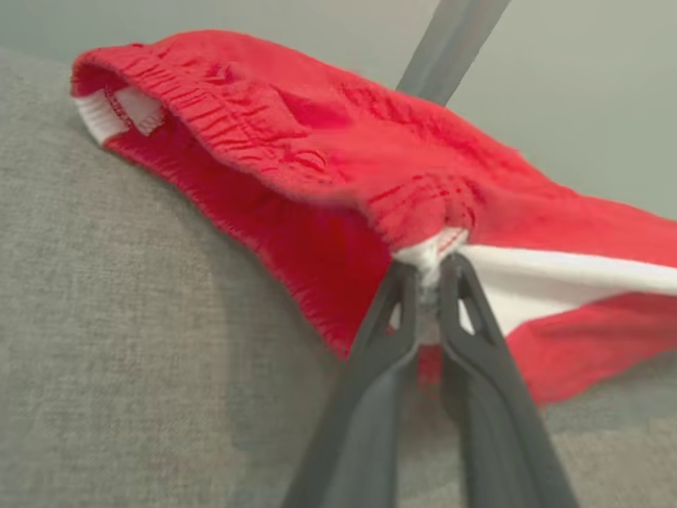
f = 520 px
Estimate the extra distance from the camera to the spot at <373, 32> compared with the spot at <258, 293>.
35.9 cm

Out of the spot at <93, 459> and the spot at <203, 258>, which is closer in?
the spot at <93, 459>

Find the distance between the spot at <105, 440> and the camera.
13.7 cm

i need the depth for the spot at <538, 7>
54.6 cm

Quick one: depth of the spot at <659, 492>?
19.1 cm

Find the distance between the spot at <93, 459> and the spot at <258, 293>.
7.2 cm

